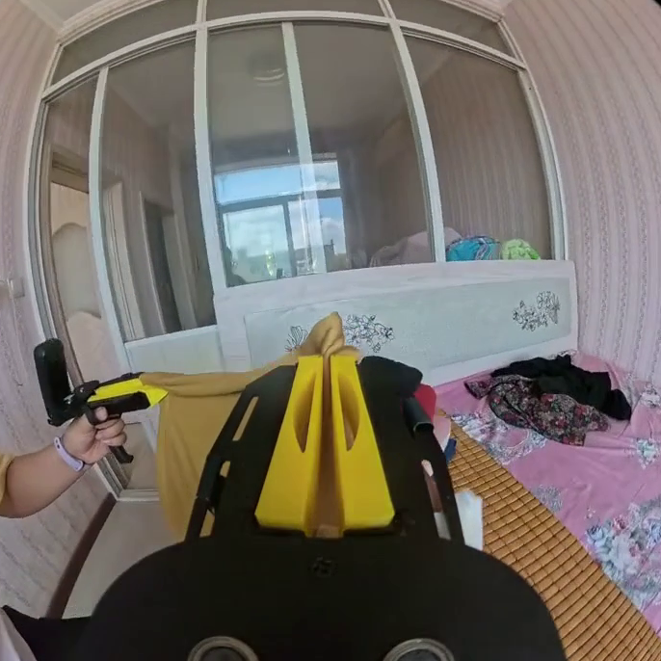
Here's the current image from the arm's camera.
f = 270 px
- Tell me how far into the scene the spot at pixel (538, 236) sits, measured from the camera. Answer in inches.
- 57.0 inches.
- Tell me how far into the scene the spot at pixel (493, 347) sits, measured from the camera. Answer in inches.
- 51.1 inches.
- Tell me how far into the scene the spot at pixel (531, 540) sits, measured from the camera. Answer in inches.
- 16.4 inches.
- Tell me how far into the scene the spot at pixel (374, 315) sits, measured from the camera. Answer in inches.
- 46.4 inches.
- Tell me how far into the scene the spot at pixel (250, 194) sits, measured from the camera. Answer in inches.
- 43.4 inches.
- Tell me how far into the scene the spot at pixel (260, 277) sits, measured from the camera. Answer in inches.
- 46.8 inches.
